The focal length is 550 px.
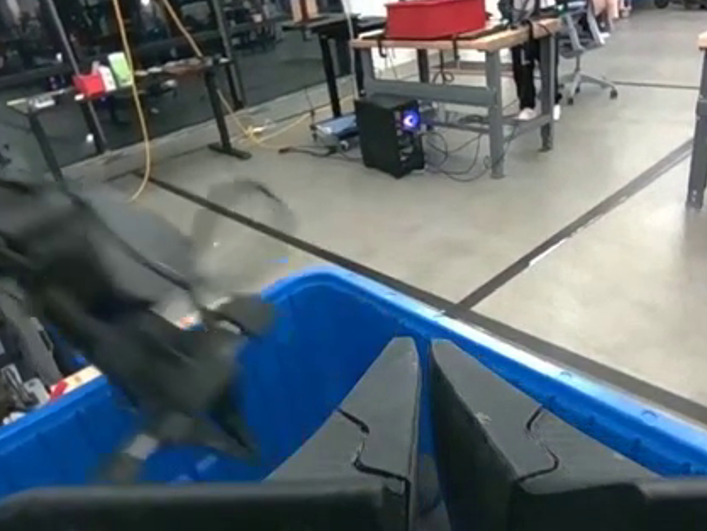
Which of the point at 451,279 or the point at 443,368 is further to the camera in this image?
the point at 451,279

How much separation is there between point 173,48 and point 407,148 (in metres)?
2.490

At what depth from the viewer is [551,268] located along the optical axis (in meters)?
2.561

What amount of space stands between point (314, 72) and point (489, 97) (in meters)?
2.931

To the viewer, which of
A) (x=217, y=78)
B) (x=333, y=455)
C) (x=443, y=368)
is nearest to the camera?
(x=333, y=455)

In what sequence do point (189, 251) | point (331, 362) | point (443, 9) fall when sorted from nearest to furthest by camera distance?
point (189, 251) < point (331, 362) < point (443, 9)

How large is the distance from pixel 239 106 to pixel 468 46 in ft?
9.168

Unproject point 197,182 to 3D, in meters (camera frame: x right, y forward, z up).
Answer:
(-1.214, 4.404, 0.651)

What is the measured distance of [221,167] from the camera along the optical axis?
15.294 feet

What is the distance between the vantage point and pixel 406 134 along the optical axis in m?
3.715

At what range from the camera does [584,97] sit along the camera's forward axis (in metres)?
4.777

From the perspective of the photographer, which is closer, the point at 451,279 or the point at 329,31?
the point at 451,279

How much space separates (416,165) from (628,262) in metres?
1.729

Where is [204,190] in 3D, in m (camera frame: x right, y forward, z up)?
(-1.113, 4.221, 0.561)

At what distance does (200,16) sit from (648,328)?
4.548m

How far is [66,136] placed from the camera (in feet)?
15.604

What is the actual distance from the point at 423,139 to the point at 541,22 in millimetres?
1082

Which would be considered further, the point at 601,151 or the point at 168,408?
the point at 601,151

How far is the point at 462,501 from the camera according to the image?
79 mm

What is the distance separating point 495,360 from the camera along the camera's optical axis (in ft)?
1.473

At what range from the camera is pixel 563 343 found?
2.097 meters

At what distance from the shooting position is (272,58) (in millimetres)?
5536

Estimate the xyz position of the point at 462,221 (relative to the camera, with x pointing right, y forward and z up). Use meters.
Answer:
(0.618, 3.126, 0.251)
